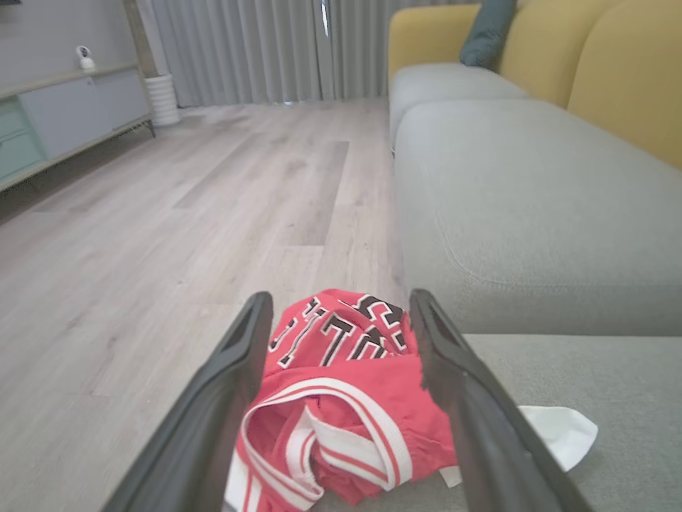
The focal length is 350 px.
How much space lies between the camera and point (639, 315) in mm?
441

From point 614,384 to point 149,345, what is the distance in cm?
93.2

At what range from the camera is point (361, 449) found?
0.680 ft

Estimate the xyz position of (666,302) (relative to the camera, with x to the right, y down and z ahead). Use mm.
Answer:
(424, 60, 437)

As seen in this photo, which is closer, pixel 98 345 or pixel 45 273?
pixel 98 345

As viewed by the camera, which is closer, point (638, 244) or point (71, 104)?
point (638, 244)

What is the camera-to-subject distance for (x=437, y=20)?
2240 mm

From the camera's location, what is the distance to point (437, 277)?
0.536m

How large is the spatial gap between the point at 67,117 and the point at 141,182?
550 mm

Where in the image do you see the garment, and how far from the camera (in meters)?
(339,385), 0.238 meters

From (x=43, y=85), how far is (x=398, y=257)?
6.455ft

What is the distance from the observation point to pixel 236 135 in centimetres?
252.4

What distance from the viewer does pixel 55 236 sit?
1.401 m

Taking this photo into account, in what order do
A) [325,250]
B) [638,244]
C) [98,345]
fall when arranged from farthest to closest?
[325,250] → [98,345] → [638,244]

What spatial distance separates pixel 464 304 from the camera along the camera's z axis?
0.487 m

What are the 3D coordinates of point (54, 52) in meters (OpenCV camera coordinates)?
(-1.783, -1.271, 2.105)

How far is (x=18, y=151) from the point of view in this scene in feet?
5.201

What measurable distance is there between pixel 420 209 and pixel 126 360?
0.781m
